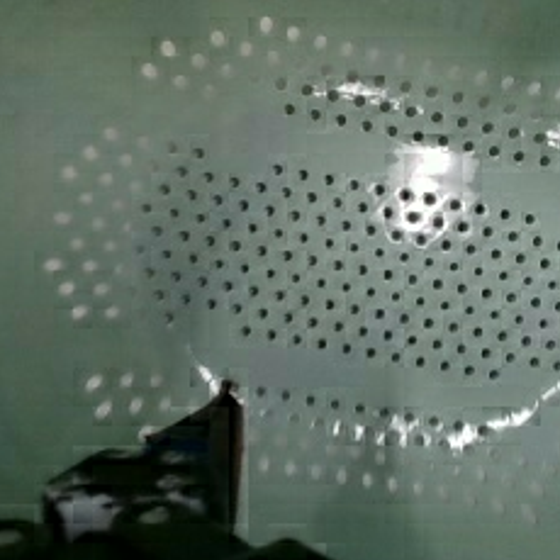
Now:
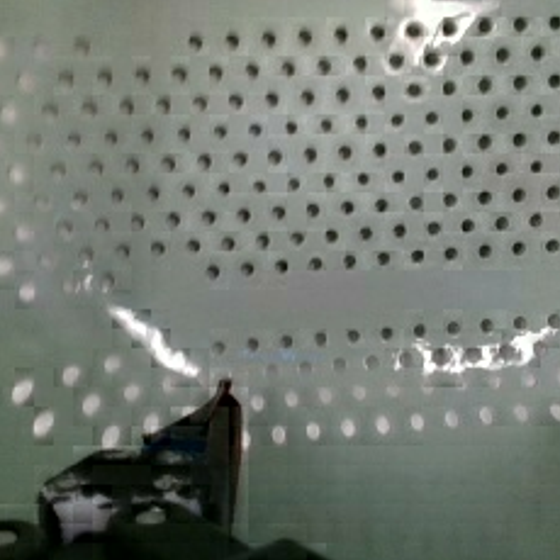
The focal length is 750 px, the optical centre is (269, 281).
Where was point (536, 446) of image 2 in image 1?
out of view
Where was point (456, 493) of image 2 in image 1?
out of view
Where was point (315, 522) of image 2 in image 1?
out of view
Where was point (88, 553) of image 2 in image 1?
on the gripper
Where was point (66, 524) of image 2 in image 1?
on the gripper
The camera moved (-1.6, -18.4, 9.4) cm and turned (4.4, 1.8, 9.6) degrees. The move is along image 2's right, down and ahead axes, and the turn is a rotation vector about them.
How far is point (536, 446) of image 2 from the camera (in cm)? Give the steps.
In image 1: out of view, so can't triangulate
Depth by eye ~ 17.9 cm
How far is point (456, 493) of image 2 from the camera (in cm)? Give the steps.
In image 1: out of view, so can't triangulate
Depth by eye ~ 18.0 cm
